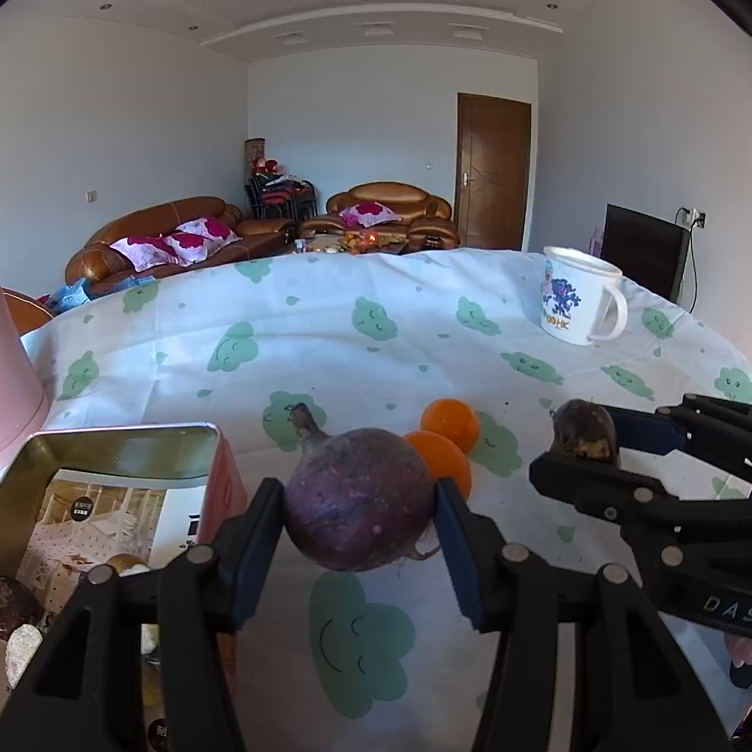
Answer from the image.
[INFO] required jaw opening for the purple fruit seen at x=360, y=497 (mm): 45
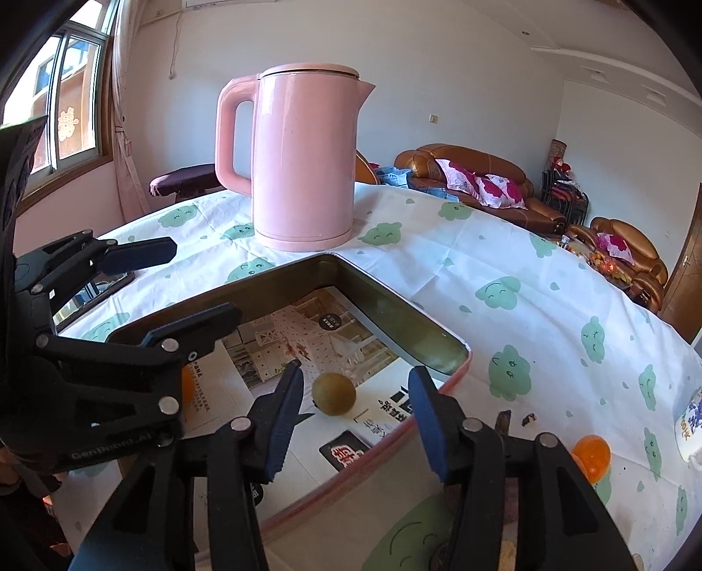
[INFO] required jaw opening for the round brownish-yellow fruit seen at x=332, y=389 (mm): 26
